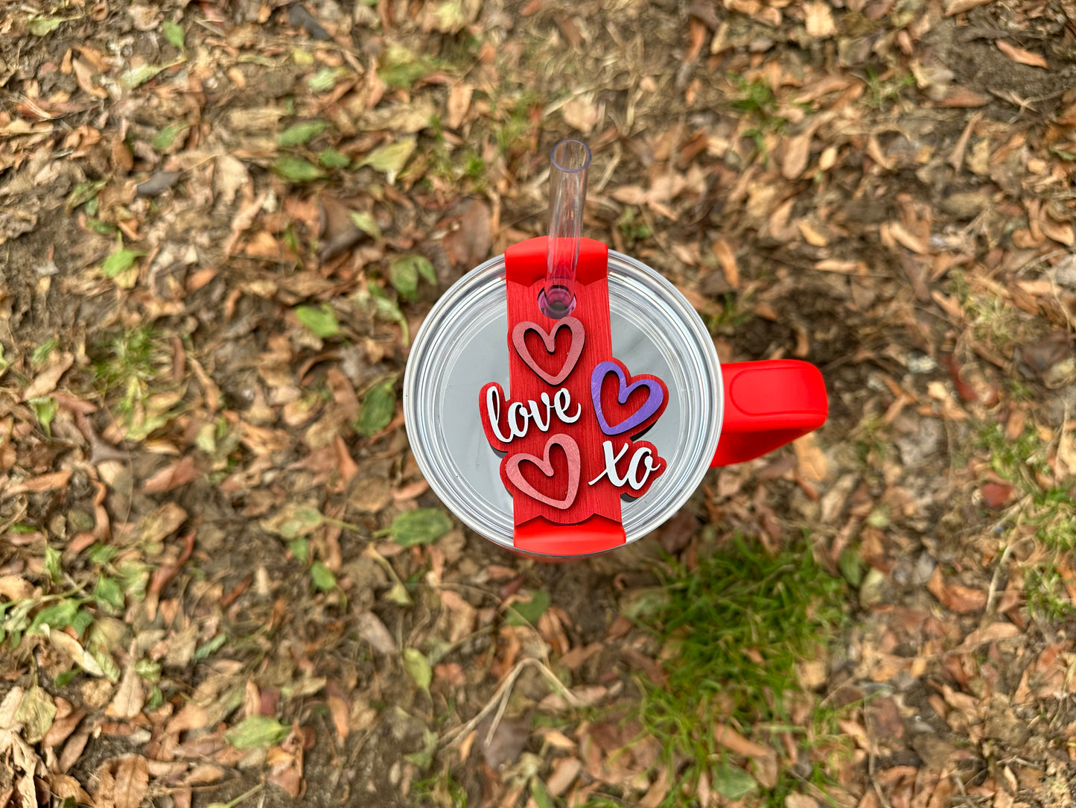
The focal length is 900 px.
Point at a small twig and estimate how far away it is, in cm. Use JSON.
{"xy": [503, 701], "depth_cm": 37.1}
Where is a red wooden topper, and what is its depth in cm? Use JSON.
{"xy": [570, 411], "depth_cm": 28.7}
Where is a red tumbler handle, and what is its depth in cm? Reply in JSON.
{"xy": [768, 408], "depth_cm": 29.5}
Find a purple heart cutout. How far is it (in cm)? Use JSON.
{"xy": [623, 398], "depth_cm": 28.4}
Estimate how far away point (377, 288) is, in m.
0.389
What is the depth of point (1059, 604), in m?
0.376
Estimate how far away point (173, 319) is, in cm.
38.7
